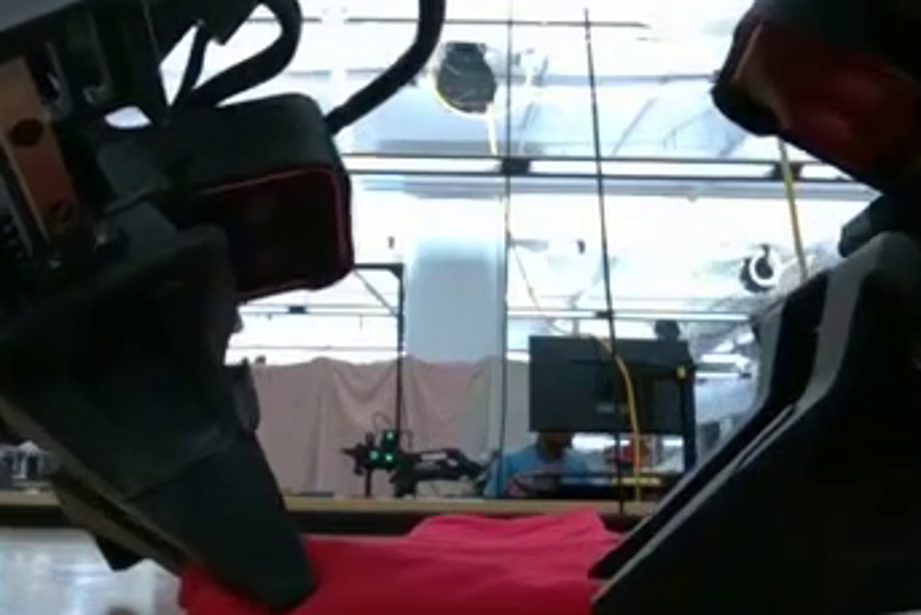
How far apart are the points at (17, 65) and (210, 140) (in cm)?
7.8
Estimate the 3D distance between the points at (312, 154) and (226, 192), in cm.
2.4
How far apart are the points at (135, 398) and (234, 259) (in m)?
0.072
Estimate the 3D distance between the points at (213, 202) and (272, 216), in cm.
1.7
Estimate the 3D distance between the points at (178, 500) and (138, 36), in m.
0.088
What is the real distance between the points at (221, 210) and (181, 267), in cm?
4.7
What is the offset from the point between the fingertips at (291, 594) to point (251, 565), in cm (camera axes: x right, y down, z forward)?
-0.7, -0.7, -0.7
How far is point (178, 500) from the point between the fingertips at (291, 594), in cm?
3.0
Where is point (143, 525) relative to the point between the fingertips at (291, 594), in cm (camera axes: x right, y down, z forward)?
-3.5, -1.1, 2.1
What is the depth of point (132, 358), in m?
0.194
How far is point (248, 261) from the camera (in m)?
0.249
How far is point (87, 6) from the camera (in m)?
0.149
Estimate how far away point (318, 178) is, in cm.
23.2
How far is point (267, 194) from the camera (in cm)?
23.2
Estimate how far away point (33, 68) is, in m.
0.168
